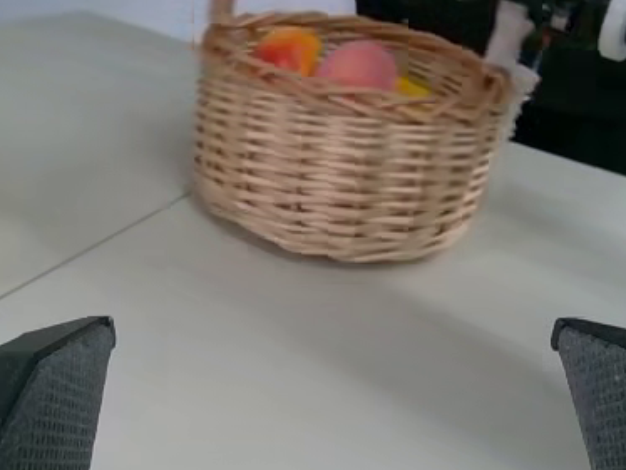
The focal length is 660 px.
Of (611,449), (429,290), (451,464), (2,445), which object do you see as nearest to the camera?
(2,445)

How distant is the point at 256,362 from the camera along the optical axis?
0.299 m

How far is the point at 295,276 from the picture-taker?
0.369m

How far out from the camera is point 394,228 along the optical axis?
38.3 centimetres

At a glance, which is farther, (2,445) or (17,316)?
(17,316)

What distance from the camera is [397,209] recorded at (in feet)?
1.230

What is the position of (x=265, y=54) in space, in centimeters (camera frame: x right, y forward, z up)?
(-3.0, 42.3, 11.2)

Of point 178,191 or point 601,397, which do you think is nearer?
point 601,397

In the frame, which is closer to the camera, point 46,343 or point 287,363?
point 46,343

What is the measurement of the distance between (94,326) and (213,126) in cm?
29.9

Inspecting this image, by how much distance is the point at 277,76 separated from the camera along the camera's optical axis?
0.351m

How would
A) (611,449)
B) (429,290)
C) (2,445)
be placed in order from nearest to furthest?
(2,445), (611,449), (429,290)

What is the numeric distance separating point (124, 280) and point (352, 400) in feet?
0.441

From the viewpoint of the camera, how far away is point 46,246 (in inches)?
13.88

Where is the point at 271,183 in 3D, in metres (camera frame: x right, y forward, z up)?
(-0.023, 0.371, 0.028)

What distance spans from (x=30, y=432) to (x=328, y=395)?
0.229 meters

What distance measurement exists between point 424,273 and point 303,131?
4.52 inches

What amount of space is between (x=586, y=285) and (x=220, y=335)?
24.7cm

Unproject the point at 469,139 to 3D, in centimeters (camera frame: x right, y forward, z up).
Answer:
(8.5, 37.2, 5.1)

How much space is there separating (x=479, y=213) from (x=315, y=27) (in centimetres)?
18.1

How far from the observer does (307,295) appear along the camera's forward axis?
355 mm

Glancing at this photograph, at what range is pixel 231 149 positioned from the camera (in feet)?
1.233

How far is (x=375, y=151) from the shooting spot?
355mm
